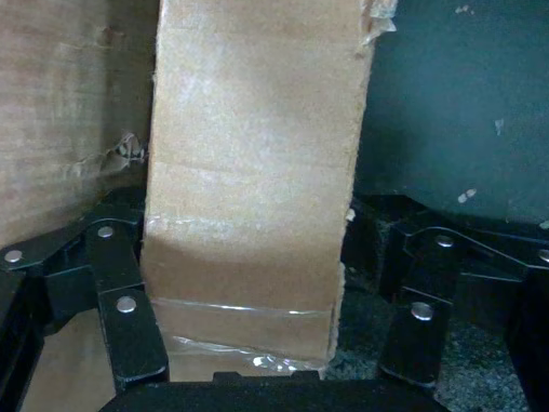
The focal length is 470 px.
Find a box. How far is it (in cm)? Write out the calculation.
Position in the image: (257, 132)
Edge pixels: (152, 108), (359, 137)
Apparent span = sqrt((359 - 152)**2 + (137 - 108)**2) = 209 px
True span ~ 5.3 cm
Depth = focal length * true span / apparent span = 470 * 5.3 / 209 = 11.9 cm
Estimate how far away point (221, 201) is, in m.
0.123
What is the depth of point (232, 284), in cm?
12.5
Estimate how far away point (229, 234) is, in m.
0.124
